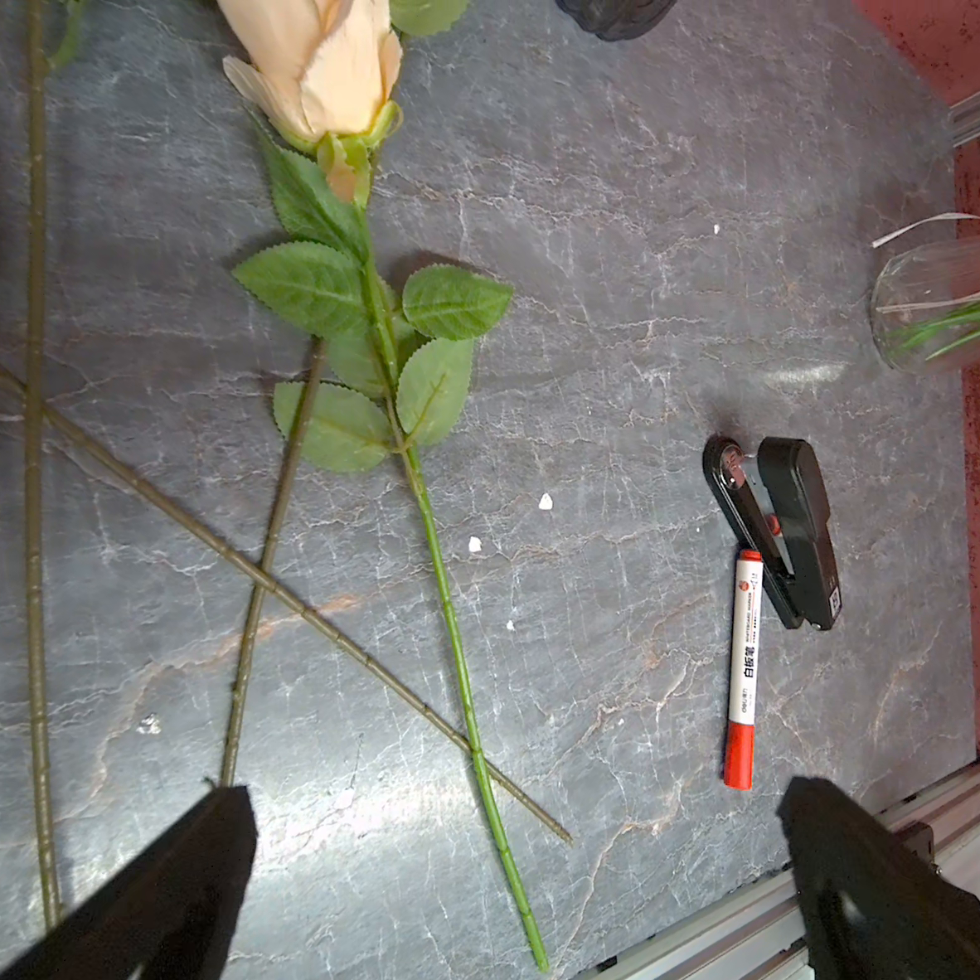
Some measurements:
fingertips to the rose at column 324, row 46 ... 222 millimetres
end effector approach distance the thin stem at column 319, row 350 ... 170 millimetres
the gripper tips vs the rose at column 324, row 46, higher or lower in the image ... Lower
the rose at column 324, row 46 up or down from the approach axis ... Up
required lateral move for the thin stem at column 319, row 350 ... Left
